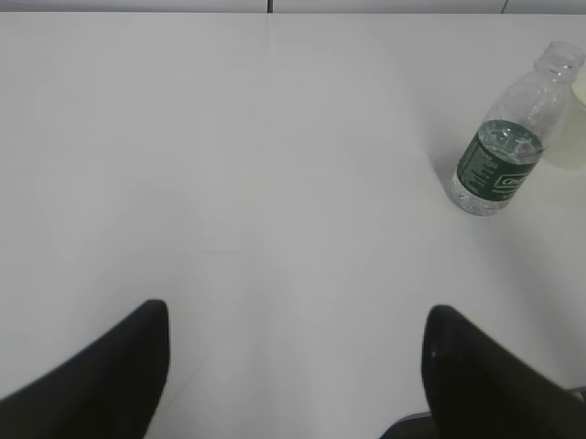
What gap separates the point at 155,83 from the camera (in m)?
0.540

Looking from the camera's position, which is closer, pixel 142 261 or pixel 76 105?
pixel 142 261

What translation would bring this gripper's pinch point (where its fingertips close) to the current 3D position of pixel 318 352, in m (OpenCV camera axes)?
(0.017, 0.082, 0.225)

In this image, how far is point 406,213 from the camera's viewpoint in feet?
1.456

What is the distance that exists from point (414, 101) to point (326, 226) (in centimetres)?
23.5

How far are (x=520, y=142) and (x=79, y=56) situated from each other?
0.508 meters

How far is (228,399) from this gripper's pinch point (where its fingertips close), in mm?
228

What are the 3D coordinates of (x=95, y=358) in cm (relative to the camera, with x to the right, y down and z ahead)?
(-3.8, 2.9, 8.6)

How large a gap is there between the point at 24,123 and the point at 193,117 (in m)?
0.173

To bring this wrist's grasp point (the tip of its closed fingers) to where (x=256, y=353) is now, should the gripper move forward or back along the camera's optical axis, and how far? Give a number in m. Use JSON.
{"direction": "forward", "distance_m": 0.220}

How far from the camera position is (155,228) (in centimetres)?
40.6

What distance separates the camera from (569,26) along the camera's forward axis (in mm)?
730

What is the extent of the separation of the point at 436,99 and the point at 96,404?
1.846ft

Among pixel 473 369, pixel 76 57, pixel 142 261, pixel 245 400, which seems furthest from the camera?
pixel 76 57

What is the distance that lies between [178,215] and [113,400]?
0.340 m

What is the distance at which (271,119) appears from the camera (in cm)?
51.7

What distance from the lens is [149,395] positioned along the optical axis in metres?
0.104

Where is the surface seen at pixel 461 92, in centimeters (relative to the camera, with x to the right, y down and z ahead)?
(21.8, -14.4, 58.5)

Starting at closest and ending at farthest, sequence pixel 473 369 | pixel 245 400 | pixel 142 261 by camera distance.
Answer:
1. pixel 473 369
2. pixel 245 400
3. pixel 142 261

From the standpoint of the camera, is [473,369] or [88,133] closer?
[473,369]

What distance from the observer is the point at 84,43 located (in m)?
0.579

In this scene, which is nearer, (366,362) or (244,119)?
(366,362)

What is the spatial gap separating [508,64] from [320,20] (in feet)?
0.902

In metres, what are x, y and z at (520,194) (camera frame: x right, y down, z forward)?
(0.238, -0.011, 0.474)

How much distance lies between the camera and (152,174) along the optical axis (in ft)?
1.467

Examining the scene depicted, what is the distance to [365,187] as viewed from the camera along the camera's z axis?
0.462 metres

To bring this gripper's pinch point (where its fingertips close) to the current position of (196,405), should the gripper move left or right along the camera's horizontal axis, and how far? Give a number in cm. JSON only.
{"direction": "left", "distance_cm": 6.9}
